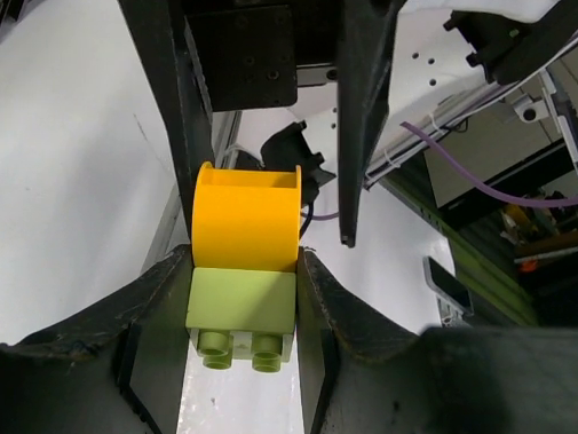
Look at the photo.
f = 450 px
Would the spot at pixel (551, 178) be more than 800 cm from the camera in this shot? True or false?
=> false
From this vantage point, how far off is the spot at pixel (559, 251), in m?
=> 4.193 m
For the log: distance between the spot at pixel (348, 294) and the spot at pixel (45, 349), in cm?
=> 6.3 cm
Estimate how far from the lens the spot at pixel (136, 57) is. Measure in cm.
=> 63.6 cm
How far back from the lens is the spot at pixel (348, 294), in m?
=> 0.102 m
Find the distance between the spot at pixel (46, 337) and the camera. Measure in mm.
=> 71 mm
